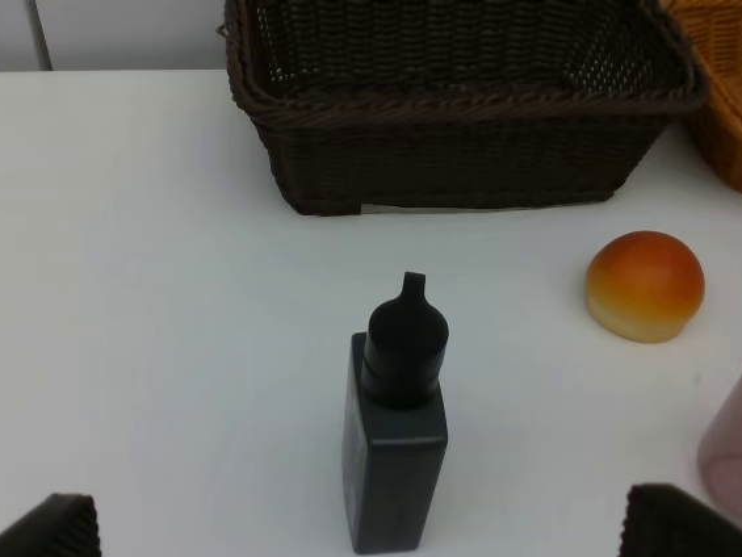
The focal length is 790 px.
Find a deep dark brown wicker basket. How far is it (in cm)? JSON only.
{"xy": [462, 159], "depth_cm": 49.4}
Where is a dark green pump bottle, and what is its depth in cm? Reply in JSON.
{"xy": [398, 445], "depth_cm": 29.3}
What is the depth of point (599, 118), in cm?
47.4
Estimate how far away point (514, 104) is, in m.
0.456
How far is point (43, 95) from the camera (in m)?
0.603
